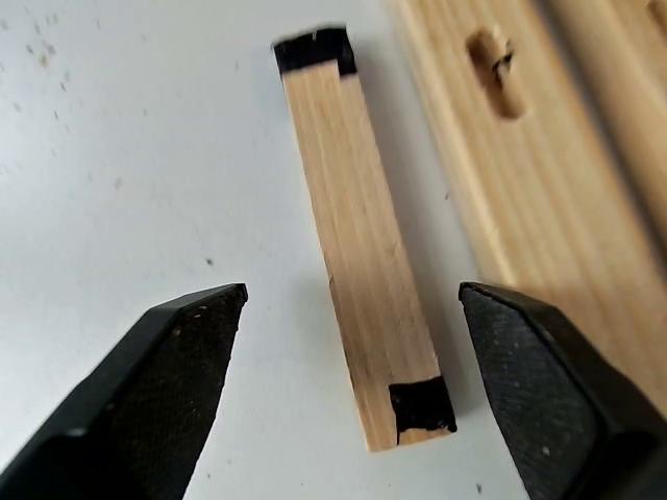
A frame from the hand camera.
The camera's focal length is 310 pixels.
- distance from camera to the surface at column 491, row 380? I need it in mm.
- 81mm.
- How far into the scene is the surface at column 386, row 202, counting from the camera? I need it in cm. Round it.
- 10cm.
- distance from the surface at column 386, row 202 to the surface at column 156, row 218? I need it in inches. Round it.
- 3in.
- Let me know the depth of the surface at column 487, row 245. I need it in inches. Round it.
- 4in.
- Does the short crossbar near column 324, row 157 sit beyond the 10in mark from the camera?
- No.
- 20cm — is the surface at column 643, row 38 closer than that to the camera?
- Yes.
